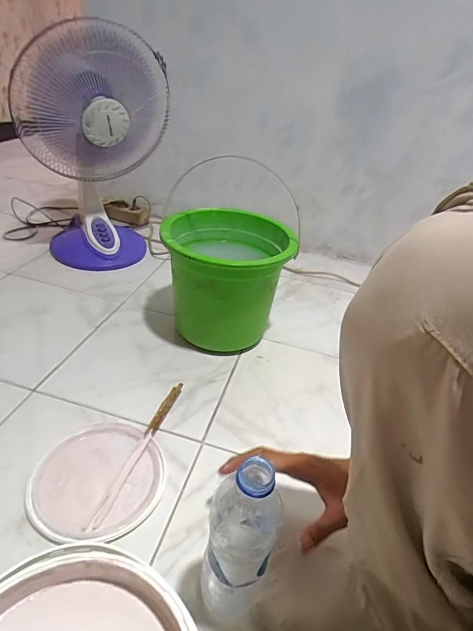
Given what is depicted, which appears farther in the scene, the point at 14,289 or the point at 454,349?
the point at 14,289

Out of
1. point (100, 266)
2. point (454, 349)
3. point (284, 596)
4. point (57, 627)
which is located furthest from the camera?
point (100, 266)

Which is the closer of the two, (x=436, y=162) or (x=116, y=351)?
(x=116, y=351)

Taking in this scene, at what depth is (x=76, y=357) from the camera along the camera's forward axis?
73.8cm

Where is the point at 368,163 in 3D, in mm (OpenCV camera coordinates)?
(371, -426, 1107)

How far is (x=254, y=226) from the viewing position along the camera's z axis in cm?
84.6

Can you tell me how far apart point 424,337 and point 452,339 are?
11mm

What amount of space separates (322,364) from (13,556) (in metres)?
0.584

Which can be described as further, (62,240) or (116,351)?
(62,240)

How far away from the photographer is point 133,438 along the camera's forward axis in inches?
23.66

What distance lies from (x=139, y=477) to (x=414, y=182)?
102.4 cm

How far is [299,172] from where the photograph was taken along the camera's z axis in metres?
1.138

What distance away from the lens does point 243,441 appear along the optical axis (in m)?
0.631

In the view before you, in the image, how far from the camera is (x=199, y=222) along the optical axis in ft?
2.712

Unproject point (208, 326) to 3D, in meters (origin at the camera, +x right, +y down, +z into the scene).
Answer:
(-0.053, 0.021, 0.749)

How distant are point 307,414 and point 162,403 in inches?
9.79

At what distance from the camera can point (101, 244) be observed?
1.046 meters

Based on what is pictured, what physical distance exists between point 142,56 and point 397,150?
689 millimetres

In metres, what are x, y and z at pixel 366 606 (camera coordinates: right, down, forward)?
(0.135, 0.301, 0.408)

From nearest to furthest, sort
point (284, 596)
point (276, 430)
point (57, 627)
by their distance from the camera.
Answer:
1. point (57, 627)
2. point (284, 596)
3. point (276, 430)

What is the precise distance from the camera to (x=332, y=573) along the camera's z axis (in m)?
0.449

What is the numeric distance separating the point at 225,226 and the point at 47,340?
0.432 meters

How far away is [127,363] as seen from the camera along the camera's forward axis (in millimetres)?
743
